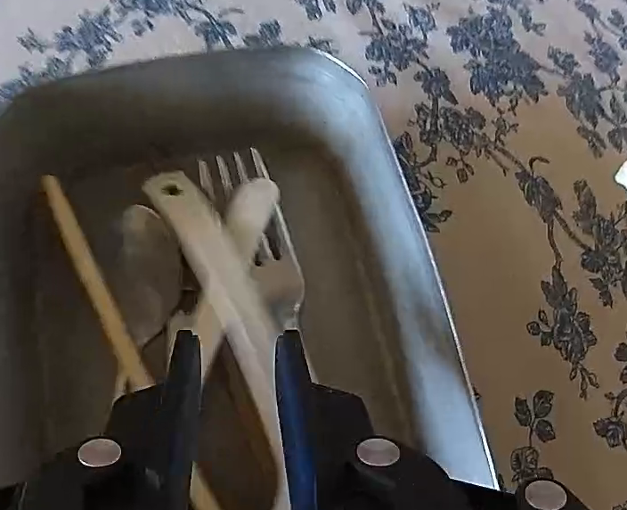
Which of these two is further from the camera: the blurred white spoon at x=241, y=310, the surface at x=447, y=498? The blurred white spoon at x=241, y=310
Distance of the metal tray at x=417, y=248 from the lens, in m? About 0.144 meters
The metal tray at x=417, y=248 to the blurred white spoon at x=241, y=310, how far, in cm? About 5.1 centimeters
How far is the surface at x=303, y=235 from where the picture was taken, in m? About 0.197 meters
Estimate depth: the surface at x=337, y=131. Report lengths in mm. About 188 millimeters
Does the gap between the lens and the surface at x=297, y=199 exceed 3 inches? Yes
